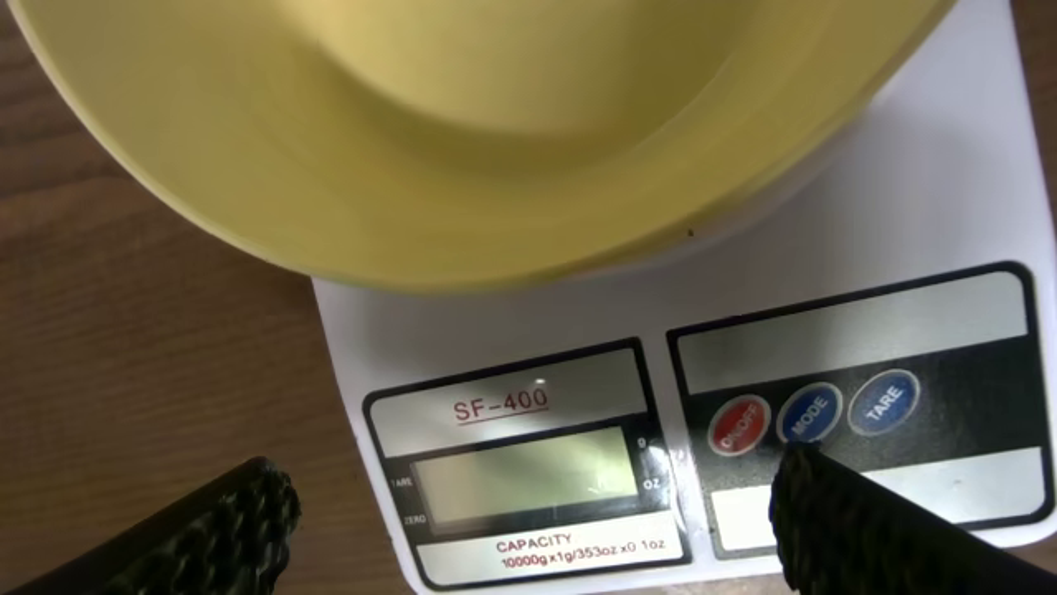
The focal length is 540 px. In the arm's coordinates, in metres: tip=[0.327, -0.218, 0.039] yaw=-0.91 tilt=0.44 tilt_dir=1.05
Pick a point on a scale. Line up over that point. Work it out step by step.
Scale: pixel (529, 331)
Where the gripper would land: (550, 440)
Offset right in the picture: about -0.005 m
Offset up in the picture: about 0.025 m
Picture right, in the arm's axes = (cos(yaw), sin(yaw)) = (cos(-0.91), sin(-0.91)) = (0.614, -0.790)
Picture up, in the arm's axes = (-sin(yaw), cos(yaw)) = (0.790, 0.614)
Move = offset right * picture right + offset up * picture up = -0.005 * (0.614, -0.790) + 0.025 * (0.790, 0.614) = (0.017, 0.019) m
New position = tip + move = (0.327, -0.218) + (0.017, 0.019) = (0.344, -0.199) m
Length of the move = sqrt(0.017^2 + 0.019^2) = 0.025 m
Lined up before moving (within 0.02 m)? 0.025 >= 0.02, so no
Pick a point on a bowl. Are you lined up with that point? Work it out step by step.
Bowl: pixel (494, 149)
Where the gripper would land: (550, 440)
Offset right in the picture: about -0.008 m
Offset up in the picture: about 0.060 m
Picture right, in the arm's axes = (cos(yaw), sin(yaw)) = (cos(-0.91), sin(-0.91)) = (0.614, -0.790)
Picture up, in the arm's axes = (-sin(yaw), cos(yaw)) = (0.790, 0.614)
Move = offset right * picture right + offset up * picture up = -0.008 * (0.614, -0.790) + 0.060 * (0.790, 0.614) = (0.042, 0.043) m
New position = tip + move = (0.327, -0.218) + (0.042, 0.043) = (0.369, -0.175) m
Length of the move = sqrt(0.042^2 + 0.043^2) = 0.060 m
Lined up (within 0.02 m)? 0.060 >= 0.02, so no
